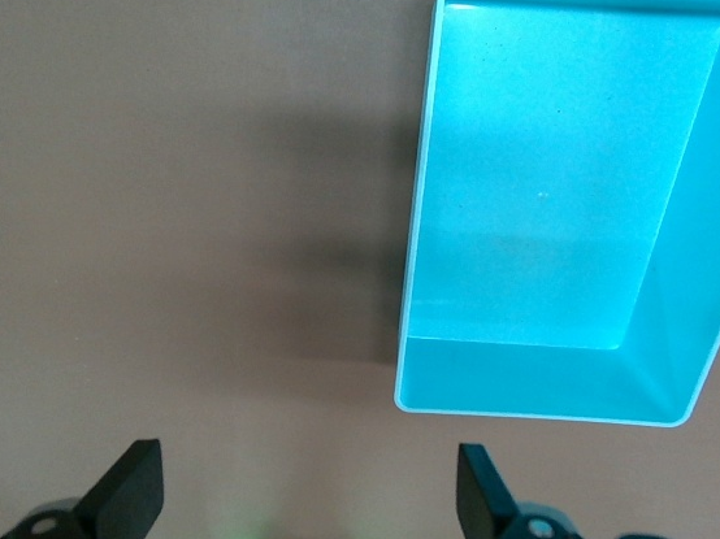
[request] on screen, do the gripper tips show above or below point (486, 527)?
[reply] above
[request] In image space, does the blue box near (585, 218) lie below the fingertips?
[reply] no
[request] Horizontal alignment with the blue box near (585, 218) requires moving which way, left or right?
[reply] right
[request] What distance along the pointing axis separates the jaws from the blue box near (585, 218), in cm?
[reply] 29.2 cm
